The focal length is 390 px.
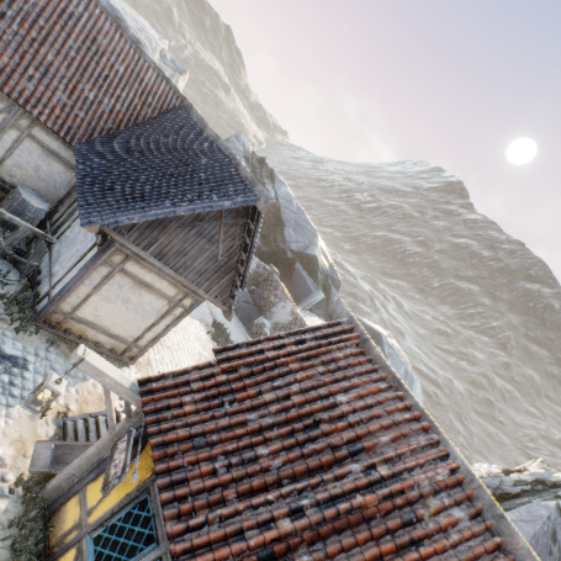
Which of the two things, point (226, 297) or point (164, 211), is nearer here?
point (164, 211)

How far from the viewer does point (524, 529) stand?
31.7 feet

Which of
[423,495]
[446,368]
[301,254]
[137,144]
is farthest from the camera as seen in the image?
[446,368]

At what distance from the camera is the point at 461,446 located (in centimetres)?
4276

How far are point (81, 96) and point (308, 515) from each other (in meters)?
11.7

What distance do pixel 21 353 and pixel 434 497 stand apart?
8.16 metres

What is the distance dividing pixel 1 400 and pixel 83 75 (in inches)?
352

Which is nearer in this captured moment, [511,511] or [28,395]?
[28,395]

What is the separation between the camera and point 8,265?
31.2 feet

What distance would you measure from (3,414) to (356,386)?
6311 millimetres

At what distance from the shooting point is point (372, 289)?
2577 inches

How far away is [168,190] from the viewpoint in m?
9.00

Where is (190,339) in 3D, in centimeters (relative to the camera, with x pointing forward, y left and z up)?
(1543, 366, -238)

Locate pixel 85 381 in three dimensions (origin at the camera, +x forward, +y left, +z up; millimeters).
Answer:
(8997, 4714, -2439)

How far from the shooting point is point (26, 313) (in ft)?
28.6

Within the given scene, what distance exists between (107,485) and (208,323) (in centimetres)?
1359

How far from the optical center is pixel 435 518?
482 centimetres

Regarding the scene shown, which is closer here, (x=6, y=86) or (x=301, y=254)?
(x=6, y=86)

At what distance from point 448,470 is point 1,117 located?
39.9ft

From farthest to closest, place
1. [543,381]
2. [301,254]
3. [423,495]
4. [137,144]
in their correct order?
[543,381], [301,254], [137,144], [423,495]

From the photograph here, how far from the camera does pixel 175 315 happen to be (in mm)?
10557

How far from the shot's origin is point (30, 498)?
598cm

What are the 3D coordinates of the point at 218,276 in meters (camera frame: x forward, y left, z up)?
(10.39, 1.68, 0.09)
